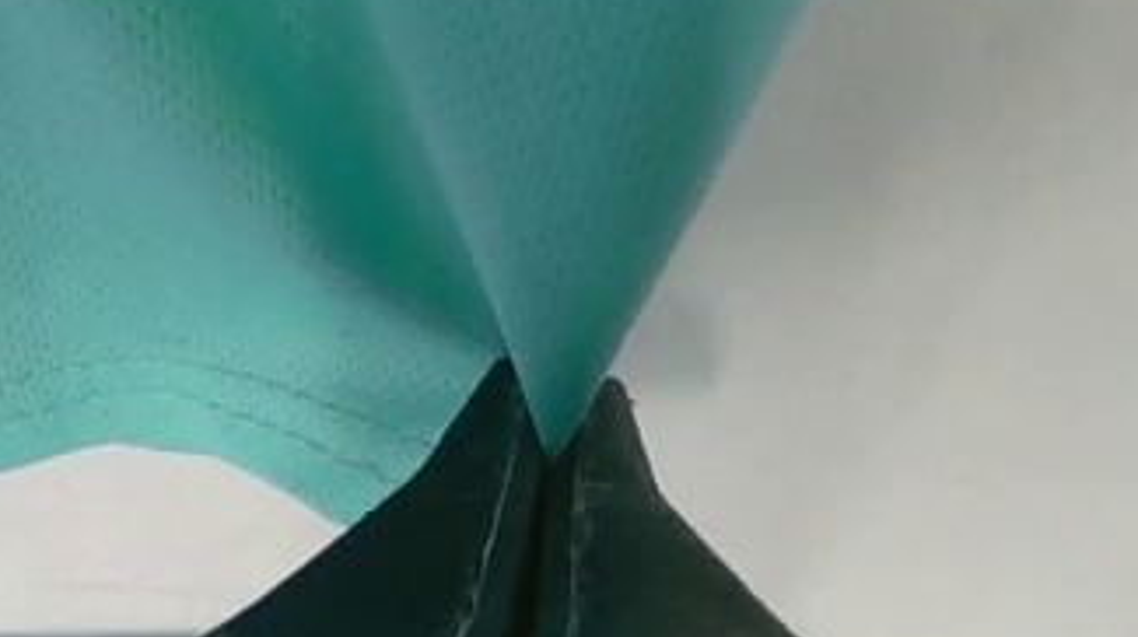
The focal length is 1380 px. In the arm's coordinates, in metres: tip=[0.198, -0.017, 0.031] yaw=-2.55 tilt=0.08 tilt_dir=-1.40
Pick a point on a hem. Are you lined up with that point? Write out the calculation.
Hem: pixel (124, 400)
Spot straight below the gripper: (560, 261)
Gap right in the image: about -0.057 m
Gap up in the image: about -0.022 m
Image right, in the arm's axes = (cos(yaw), sin(yaw)) = (cos(-2.55), sin(-2.55)) = (-0.830, -0.558)
Image up, in the arm's axes = (-sin(yaw), cos(yaw)) = (0.558, -0.830)
Move = gap right * image right + gap up * image up = -0.057 * (-0.830, -0.558) + (-0.022) * (0.558, -0.830) = (0.035, 0.050) m
Target = tip + move = (0.198, -0.017) + (0.035, 0.050) = (0.233, 0.033) m
Distance to move = sqrt(0.035^2 + 0.050^2) = 0.061 m
Lined up (within 0.02 m)? 0.061 >= 0.02, so no
